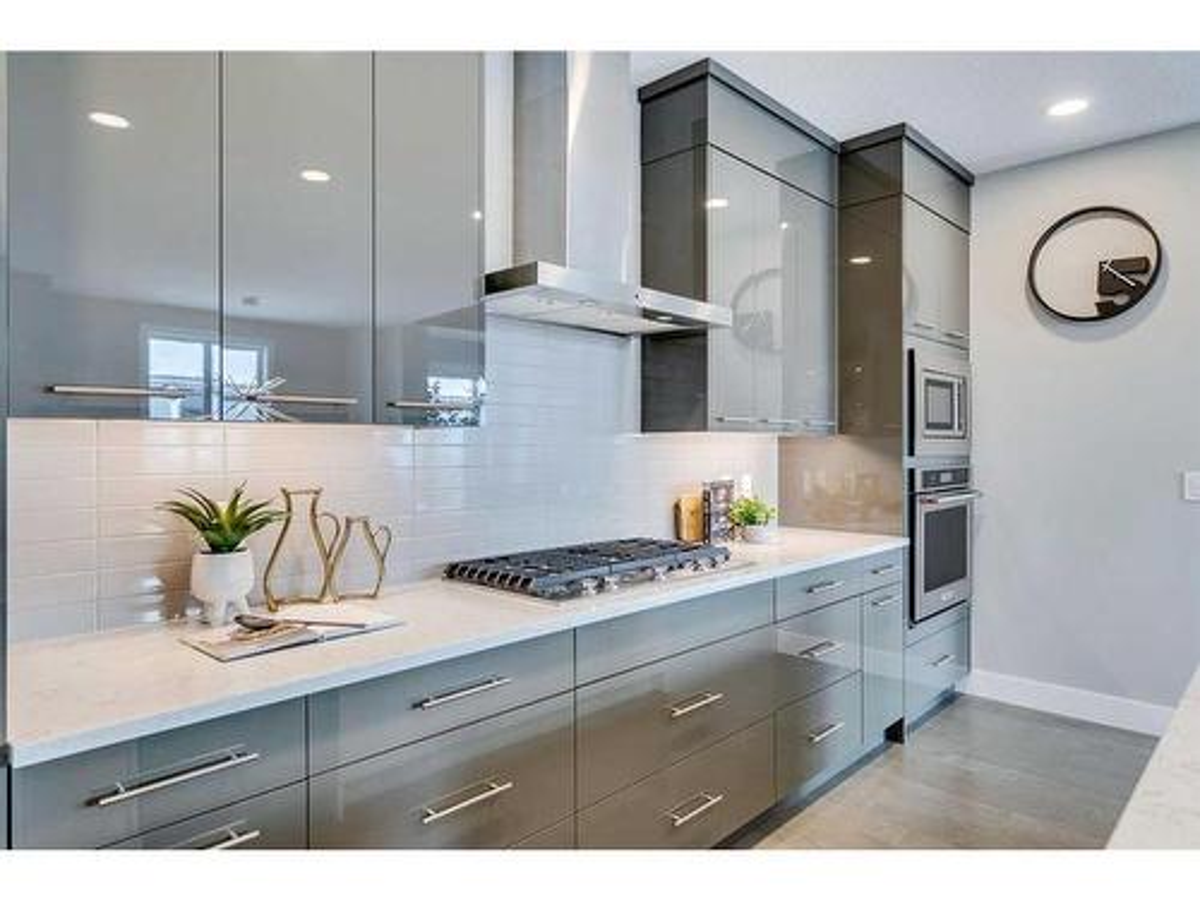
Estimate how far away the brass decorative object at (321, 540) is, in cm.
191.9
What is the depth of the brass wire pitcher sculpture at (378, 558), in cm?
201.3
